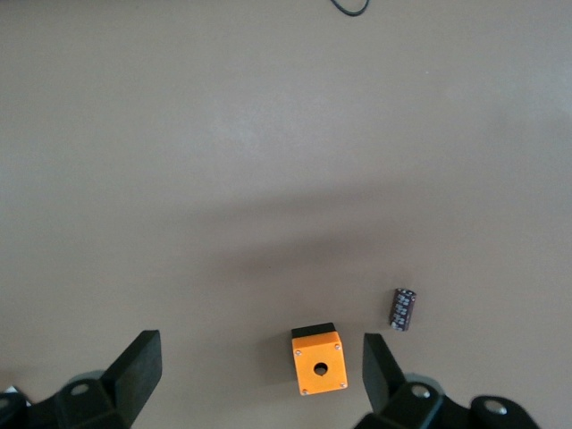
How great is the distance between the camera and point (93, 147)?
0.507 metres

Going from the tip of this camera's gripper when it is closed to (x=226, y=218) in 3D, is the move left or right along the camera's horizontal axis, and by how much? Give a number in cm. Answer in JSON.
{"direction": "left", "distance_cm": 8.4}

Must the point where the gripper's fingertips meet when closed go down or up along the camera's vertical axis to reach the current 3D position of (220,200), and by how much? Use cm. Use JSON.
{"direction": "up", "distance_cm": 8.3}

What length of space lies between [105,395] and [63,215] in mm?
504

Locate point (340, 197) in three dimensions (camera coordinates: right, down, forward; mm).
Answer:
(80, -29, 536)

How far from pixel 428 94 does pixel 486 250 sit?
0.883 feet

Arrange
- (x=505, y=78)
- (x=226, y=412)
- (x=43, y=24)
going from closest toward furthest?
(x=43, y=24)
(x=505, y=78)
(x=226, y=412)

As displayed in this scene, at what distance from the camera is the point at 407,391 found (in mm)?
106

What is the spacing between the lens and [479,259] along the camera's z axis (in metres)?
0.564

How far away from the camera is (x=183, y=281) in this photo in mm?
546

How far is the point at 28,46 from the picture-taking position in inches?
18.96

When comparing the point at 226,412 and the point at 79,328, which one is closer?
the point at 79,328

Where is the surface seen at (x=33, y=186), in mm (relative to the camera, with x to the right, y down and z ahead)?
(-381, -44, 512)

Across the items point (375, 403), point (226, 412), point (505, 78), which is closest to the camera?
point (375, 403)

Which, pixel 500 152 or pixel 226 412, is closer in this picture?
pixel 500 152

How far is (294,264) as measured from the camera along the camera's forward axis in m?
0.551

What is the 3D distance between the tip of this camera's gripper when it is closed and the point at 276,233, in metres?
0.379

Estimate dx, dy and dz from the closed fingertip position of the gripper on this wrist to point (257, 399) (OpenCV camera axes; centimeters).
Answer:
(-4.1, 25.4, 42.3)

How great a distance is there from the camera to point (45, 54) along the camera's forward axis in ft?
1.588

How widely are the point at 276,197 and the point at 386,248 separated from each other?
0.194m

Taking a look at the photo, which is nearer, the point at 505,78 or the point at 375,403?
the point at 375,403

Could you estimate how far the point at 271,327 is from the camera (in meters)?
0.566

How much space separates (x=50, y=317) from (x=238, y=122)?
0.429m

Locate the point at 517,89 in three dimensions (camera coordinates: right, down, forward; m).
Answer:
(0.349, -0.193, 0.523)

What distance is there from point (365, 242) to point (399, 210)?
0.073m

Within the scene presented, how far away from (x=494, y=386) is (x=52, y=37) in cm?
89.6

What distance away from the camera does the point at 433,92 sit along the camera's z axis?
0.518 m
